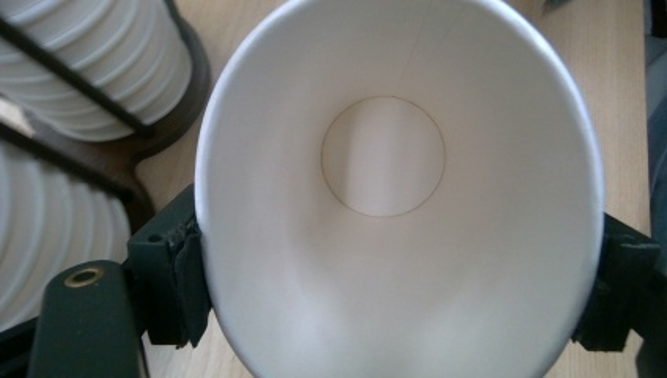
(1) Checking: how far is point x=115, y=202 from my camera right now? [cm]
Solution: 16.9 cm.
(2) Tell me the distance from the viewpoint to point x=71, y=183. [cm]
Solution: 13.9 cm.
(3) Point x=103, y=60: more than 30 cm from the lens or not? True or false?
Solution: False.
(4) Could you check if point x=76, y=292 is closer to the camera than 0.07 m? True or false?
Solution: True.
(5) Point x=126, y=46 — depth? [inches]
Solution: 5.7 in.
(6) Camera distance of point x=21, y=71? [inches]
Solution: 4.9 in.
